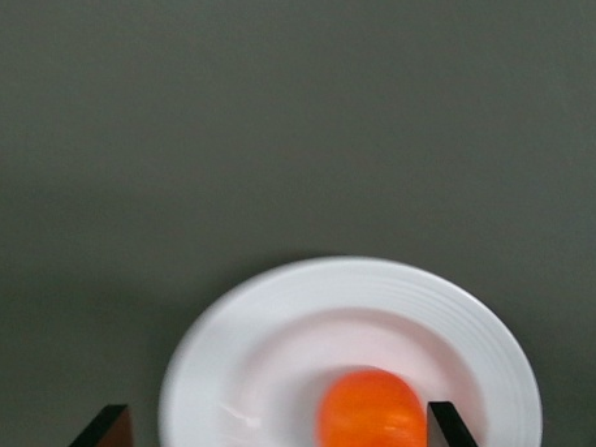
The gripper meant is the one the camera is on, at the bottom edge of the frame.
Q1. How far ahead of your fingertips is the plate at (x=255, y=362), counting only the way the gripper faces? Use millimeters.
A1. Only counting the approach direction, the plate at (x=255, y=362) is forward of the fingertip plane by 146 mm.

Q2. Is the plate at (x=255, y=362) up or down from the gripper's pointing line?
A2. In the tool frame, pointing straight at the plate at (x=255, y=362) requires the gripper to move down.

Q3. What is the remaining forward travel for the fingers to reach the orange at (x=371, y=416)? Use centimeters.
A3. The approach-axis offset between the TCP and the orange at (x=371, y=416) is 10.8 cm.

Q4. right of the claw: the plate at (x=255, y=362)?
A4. No.

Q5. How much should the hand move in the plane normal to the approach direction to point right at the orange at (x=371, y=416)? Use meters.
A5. Aligning the claw with the orange at (x=371, y=416) in the gripper's frame takes 0.042 m right and 0.041 m down.

